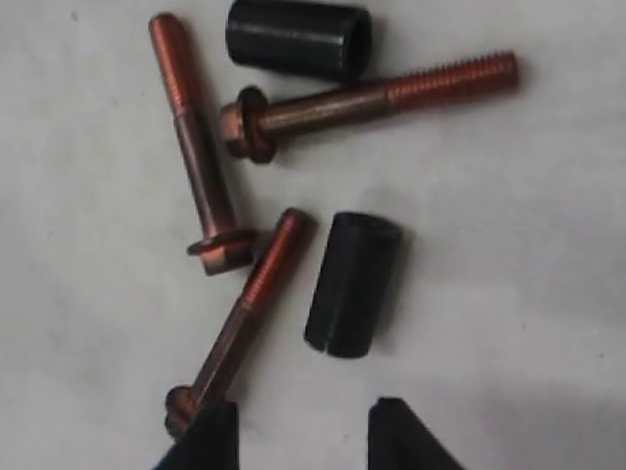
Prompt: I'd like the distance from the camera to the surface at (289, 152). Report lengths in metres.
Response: about 0.182 metres

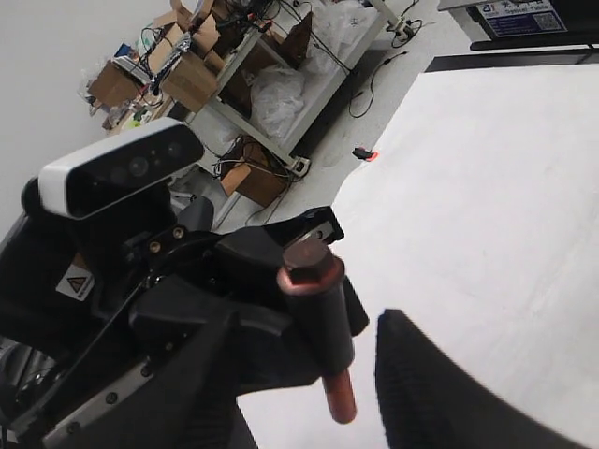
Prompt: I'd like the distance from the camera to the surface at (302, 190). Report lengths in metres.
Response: about 2.515 metres

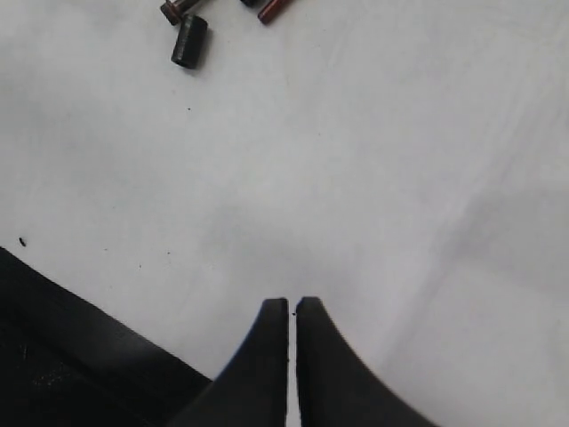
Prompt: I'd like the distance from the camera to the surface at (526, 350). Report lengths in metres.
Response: about 0.273 metres

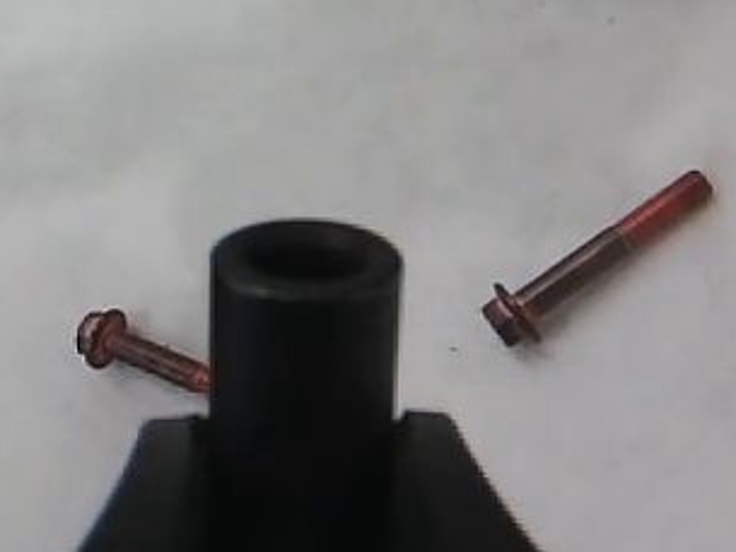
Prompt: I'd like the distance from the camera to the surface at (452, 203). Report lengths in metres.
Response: about 0.380 metres

